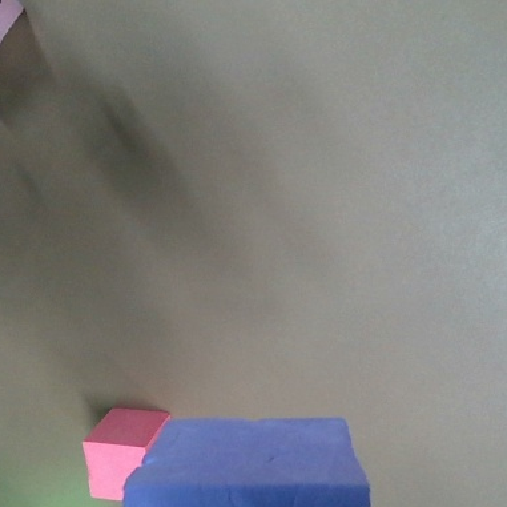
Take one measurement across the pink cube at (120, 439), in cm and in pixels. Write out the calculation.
Real span ≈ 8.1 cm
Opposite edges: (91, 490), (138, 410)
Apparent span = √((138 − 91)² + (490 − 410)²) = 93 px
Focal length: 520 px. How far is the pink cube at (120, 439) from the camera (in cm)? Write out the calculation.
Distance from the camera = focal length × real span / apparent span = 520 × 8.1 / 93 = 45.3 cm
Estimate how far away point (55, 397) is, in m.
0.505
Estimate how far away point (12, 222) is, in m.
0.447
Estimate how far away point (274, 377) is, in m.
0.457
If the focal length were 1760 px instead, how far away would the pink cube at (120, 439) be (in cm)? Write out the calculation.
Distance from the camera = focal length × real span / apparent span = 1760 × 8.1 / 93 = 153.3 cm
